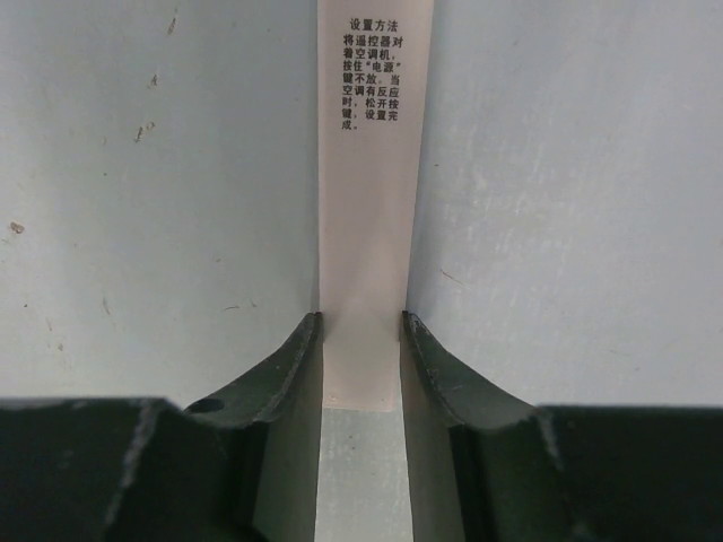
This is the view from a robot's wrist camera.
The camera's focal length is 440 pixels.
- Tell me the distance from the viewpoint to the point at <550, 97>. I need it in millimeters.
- Its depth is about 119 millimeters.
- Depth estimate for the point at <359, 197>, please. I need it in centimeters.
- Maybe 13 centimeters.
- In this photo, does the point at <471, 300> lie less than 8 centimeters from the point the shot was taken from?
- no
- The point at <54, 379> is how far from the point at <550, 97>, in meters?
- Around 0.20 meters, point to point.
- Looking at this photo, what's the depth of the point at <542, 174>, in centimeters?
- About 13 centimeters from the camera.
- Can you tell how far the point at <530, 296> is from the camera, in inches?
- 6 inches.
